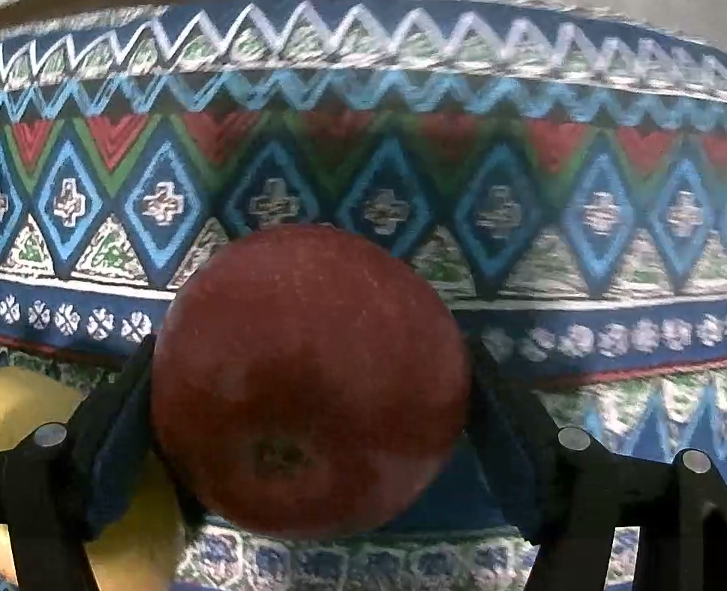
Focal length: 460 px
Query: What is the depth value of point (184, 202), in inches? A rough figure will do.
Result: 5
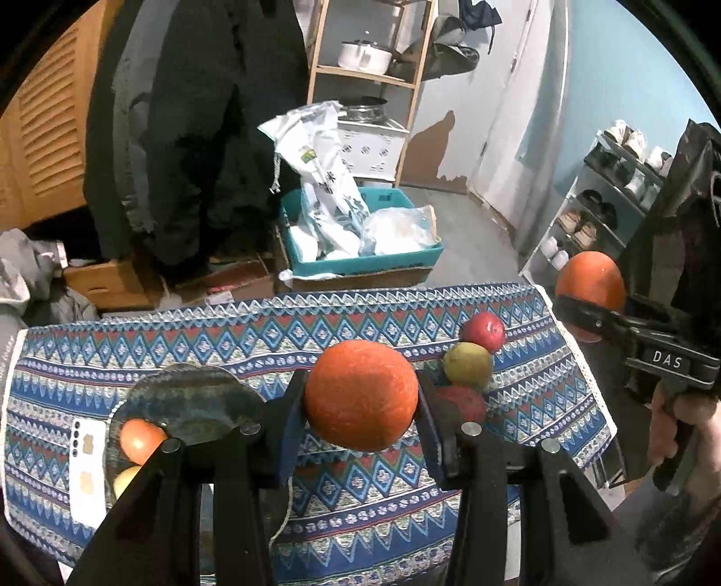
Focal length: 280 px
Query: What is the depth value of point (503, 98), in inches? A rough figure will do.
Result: 48
